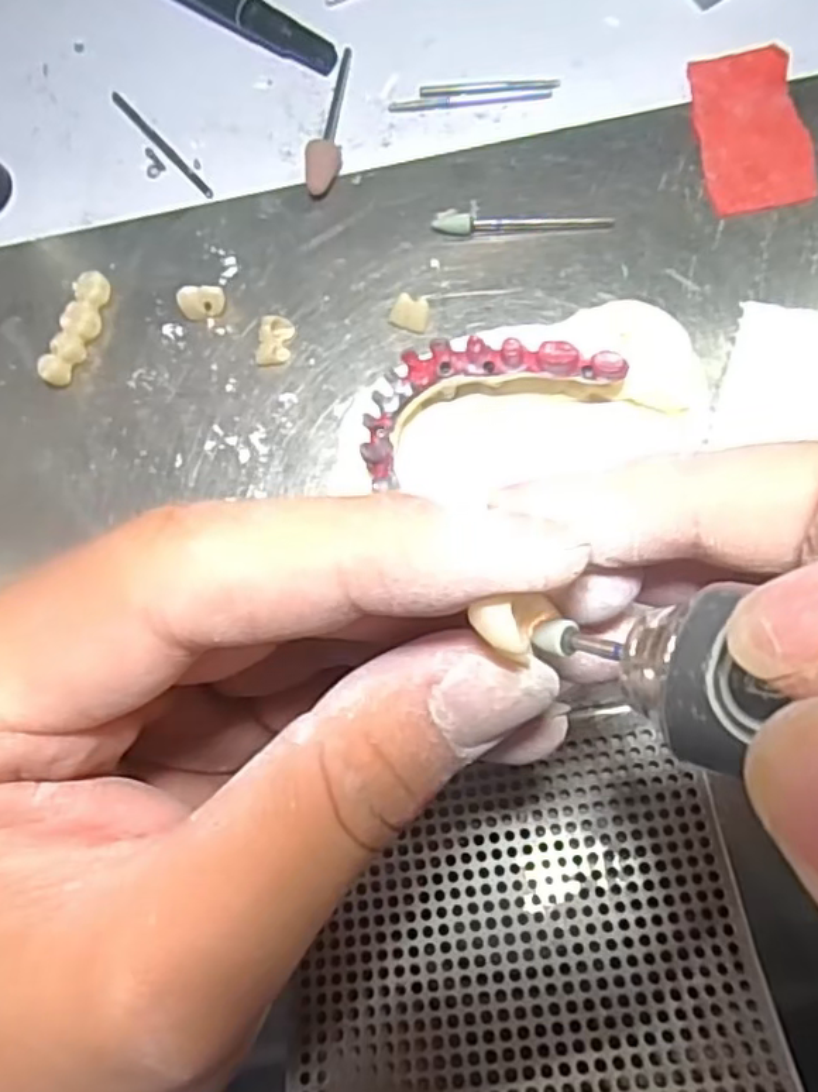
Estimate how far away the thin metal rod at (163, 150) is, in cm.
22.6
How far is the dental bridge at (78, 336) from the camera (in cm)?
21.8
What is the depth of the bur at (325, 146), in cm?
21.9
